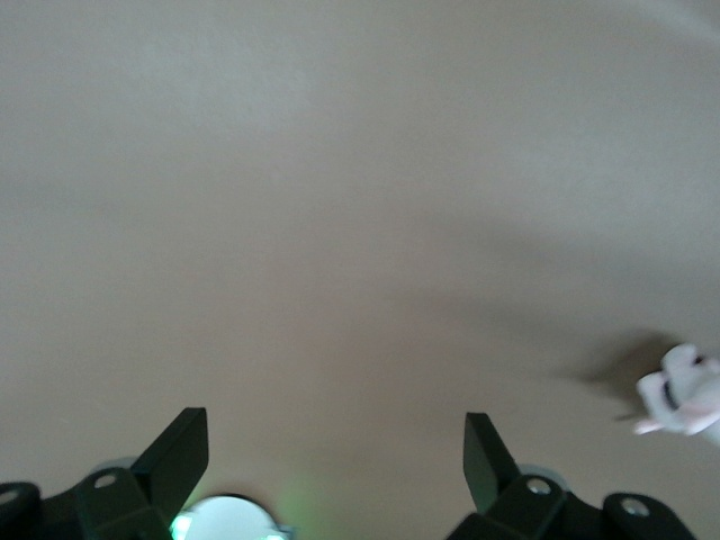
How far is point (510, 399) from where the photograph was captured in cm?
63.4

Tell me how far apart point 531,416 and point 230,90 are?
607 mm

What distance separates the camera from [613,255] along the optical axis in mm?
573

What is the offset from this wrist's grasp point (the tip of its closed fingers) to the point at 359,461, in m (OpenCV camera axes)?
(0.004, 0.225, 0.503)

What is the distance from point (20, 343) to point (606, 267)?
82.7 cm

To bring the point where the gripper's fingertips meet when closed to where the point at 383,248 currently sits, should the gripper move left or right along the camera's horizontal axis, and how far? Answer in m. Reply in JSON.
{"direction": "right", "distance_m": 0.036}

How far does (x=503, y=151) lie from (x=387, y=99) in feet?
0.514

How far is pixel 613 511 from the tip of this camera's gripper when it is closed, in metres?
0.095

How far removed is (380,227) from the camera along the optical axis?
1.865 ft

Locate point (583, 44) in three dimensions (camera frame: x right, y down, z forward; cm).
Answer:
(25.7, -26.9, 50.5)

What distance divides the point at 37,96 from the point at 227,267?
1.005 ft

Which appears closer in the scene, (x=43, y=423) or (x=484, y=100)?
(x=484, y=100)

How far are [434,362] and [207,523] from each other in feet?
1.456

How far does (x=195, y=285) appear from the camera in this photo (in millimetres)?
594

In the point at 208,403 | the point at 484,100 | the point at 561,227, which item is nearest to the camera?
the point at 484,100

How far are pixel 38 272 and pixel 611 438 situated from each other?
856 mm

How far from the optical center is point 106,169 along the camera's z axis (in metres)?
0.553

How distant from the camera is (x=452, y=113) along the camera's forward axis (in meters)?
0.528

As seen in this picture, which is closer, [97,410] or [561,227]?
[561,227]

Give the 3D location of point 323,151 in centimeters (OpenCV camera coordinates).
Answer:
(-5.0, -15.4, 54.3)

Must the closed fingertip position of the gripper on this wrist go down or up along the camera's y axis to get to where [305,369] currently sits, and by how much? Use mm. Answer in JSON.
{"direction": "down", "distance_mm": 74}

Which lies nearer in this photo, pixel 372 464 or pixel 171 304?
pixel 171 304

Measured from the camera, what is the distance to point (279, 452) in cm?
66.5

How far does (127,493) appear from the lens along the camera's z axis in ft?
0.343

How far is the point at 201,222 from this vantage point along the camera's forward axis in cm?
57.0

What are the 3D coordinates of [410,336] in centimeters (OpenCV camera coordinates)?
(6.5, 8.7, 60.9)

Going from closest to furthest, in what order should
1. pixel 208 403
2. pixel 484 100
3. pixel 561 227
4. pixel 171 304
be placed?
pixel 484 100 → pixel 561 227 → pixel 171 304 → pixel 208 403
